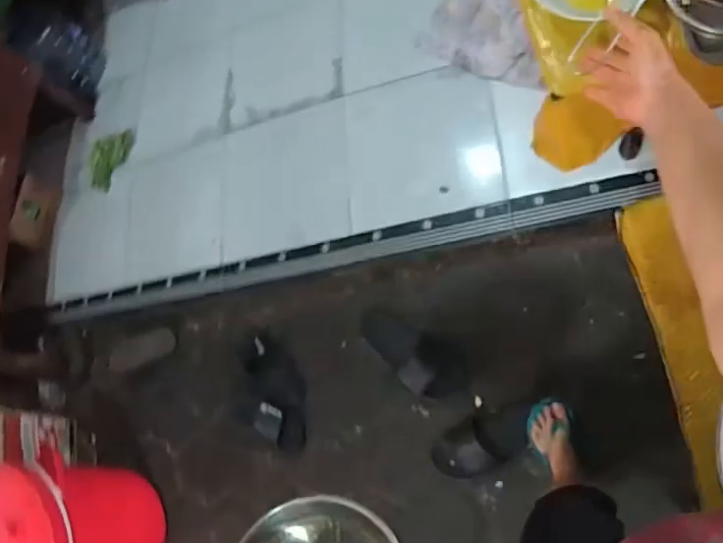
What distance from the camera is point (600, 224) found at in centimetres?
130.3

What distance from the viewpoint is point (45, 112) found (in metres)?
1.782

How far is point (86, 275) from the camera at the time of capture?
1774 millimetres

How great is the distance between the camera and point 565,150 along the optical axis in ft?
2.523

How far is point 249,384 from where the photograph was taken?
152.4 cm

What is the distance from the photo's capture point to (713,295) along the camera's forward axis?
0.327 metres

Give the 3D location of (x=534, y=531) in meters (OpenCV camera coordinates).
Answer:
(0.218, 0.355, 0.738)

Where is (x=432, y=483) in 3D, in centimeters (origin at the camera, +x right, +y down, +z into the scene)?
(14.7, 48.4, 131.7)

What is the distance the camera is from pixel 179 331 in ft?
5.420

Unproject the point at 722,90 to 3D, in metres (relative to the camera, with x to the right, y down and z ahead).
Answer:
(0.475, -0.240, 0.673)

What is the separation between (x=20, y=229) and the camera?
1.801 meters

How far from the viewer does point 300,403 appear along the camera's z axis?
4.851ft
